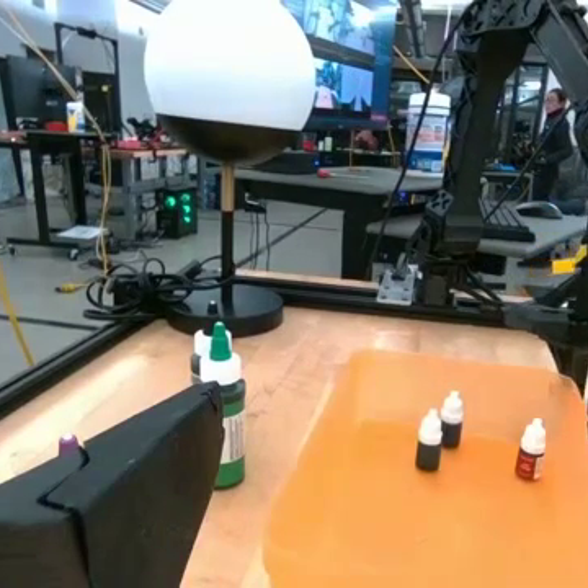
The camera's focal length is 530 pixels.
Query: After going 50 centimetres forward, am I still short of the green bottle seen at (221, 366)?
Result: No
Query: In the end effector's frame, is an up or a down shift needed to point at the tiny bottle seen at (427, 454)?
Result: down
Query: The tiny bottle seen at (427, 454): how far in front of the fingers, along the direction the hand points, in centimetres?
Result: 24.4
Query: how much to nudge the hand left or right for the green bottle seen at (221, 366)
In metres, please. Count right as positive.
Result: -0.100
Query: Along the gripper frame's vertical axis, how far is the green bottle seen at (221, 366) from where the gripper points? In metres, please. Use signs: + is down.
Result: 0.109
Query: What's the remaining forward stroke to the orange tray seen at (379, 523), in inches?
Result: 7.3
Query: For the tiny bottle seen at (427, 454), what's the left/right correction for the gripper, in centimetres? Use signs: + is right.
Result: 4.5
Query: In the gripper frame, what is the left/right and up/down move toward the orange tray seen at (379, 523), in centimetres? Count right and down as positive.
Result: 0.7, 20.7
